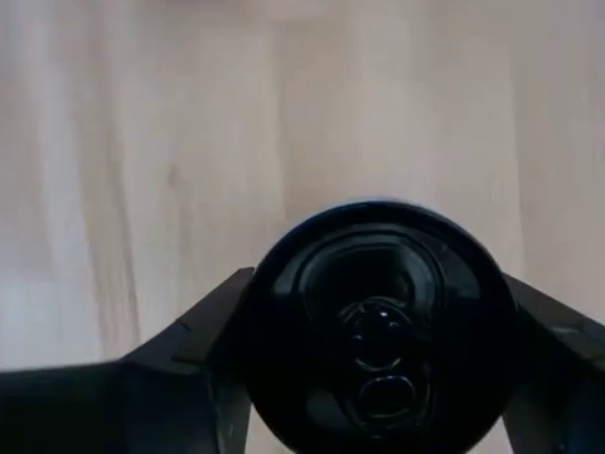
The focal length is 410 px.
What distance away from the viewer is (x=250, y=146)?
0.245 m

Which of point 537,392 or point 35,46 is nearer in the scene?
point 537,392

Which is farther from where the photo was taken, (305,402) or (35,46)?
(35,46)

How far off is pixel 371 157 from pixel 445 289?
17.1 centimetres

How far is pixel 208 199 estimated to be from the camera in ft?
0.811

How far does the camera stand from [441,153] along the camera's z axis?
0.795 ft

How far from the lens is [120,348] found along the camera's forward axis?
0.254 meters

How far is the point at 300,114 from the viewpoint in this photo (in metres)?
0.243

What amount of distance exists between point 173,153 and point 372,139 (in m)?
0.118

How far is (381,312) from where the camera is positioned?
8.2cm

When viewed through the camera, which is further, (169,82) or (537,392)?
(169,82)

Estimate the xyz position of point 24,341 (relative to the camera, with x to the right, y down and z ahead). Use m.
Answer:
(-0.167, 0.069, 0.255)

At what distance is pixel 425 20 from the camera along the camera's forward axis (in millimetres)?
238

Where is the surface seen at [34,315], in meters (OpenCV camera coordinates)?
(-0.160, 0.053, 0.254)

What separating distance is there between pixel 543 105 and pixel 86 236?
285 millimetres

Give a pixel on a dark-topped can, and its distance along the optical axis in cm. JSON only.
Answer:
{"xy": [373, 324], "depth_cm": 8.2}

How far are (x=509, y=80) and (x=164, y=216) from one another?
222 millimetres

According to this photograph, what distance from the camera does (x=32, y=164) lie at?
249 mm
